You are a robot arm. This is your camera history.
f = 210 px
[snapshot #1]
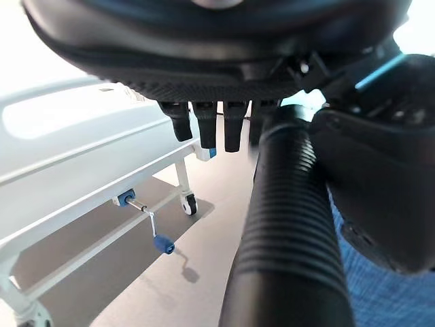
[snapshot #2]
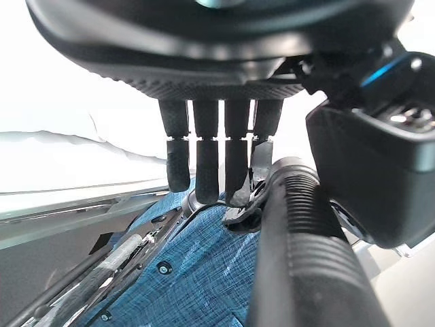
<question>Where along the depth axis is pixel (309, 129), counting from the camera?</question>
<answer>2.8 inches.</answer>
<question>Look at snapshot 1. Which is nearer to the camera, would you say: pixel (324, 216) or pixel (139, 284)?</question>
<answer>Pixel (324, 216).</answer>
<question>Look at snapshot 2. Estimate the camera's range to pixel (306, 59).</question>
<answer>2.4 inches.</answer>
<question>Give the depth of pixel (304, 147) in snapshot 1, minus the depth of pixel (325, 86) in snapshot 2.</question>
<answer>1.0 inches.</answer>
